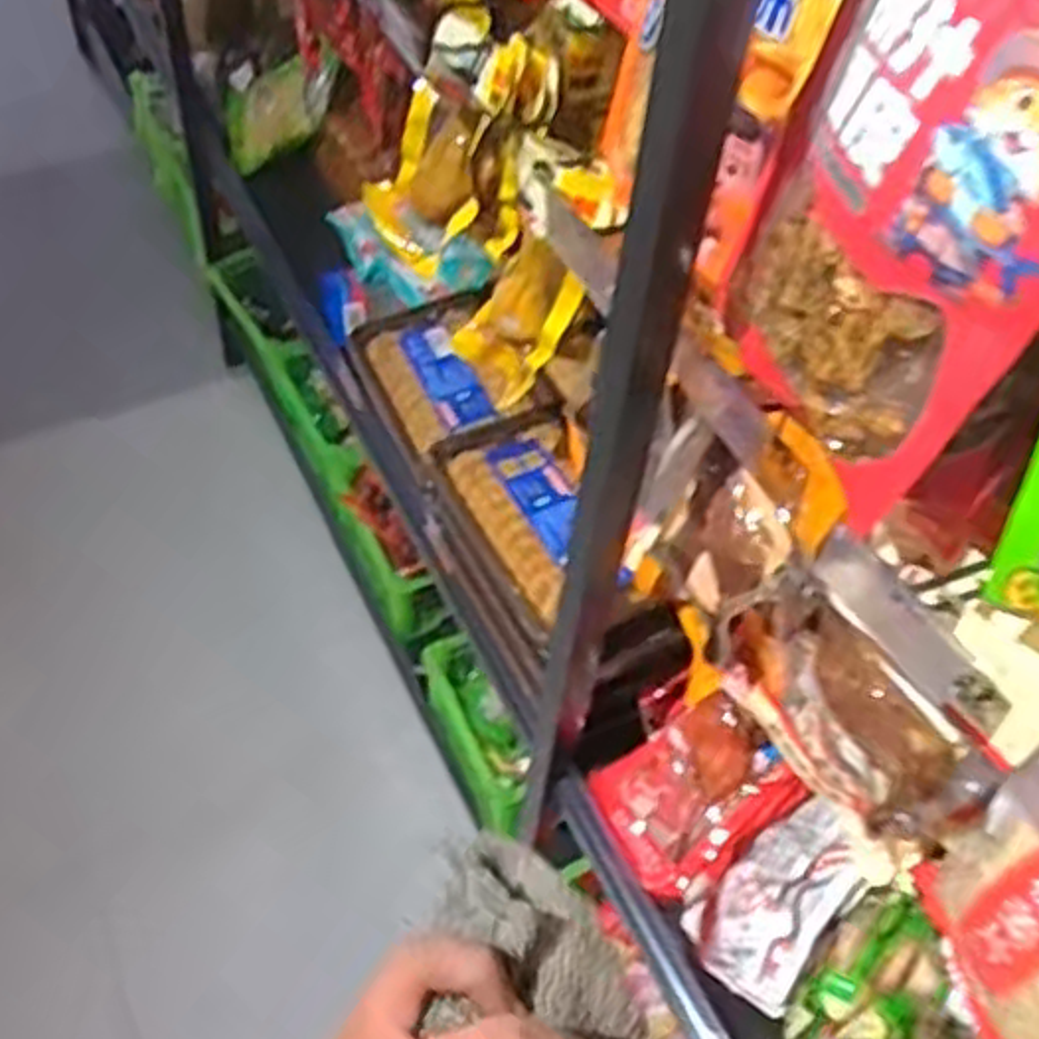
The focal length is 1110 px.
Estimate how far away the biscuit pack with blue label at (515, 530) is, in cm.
105.0
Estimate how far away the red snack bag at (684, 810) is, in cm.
101.5
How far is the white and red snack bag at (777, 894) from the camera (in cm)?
95.9
